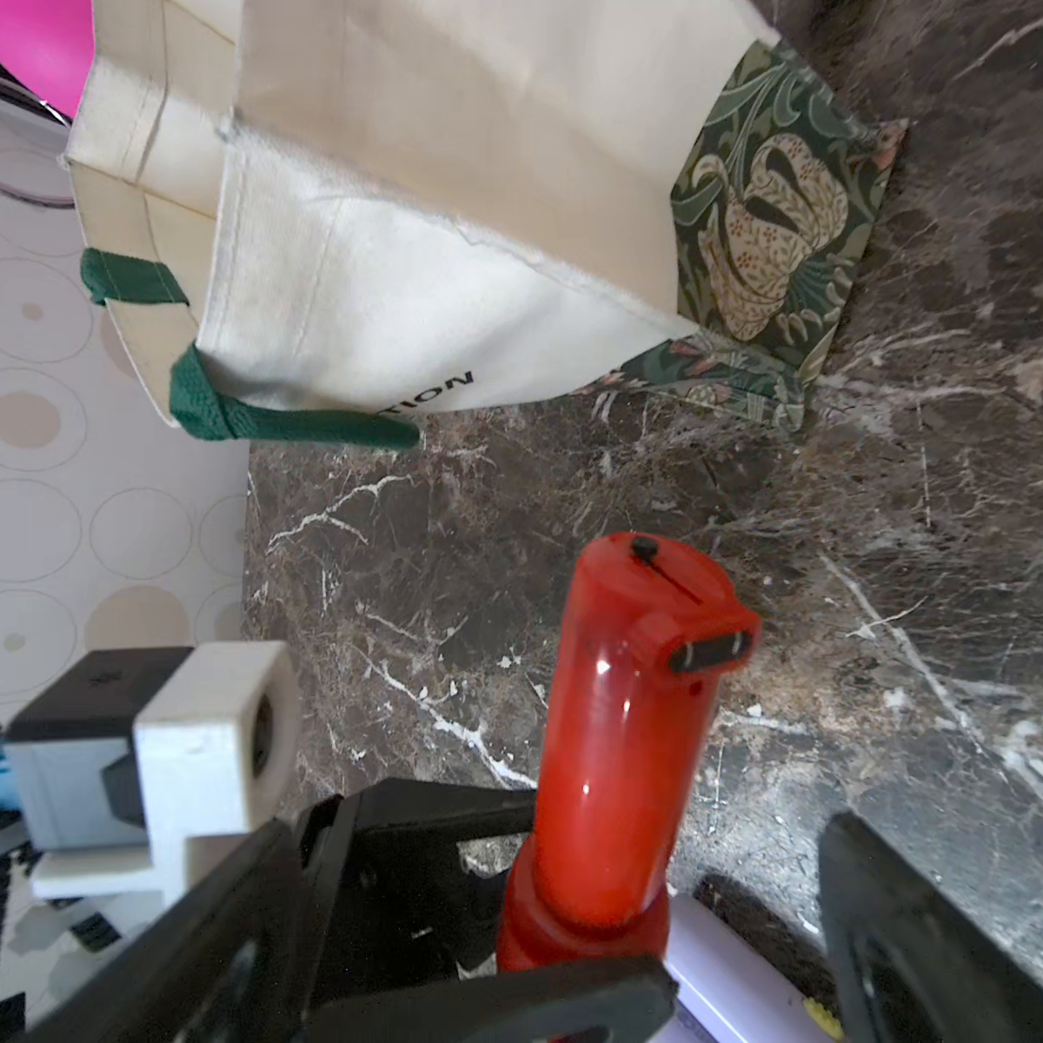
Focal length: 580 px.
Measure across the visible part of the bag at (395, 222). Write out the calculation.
True span ≈ 37.3 cm
Opposite edges: (82, 222), (873, 222)
Apparent span = 873 - 82 = 791 px
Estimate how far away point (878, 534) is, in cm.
24.7
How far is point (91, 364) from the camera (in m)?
0.677
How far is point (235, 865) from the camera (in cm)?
8.1
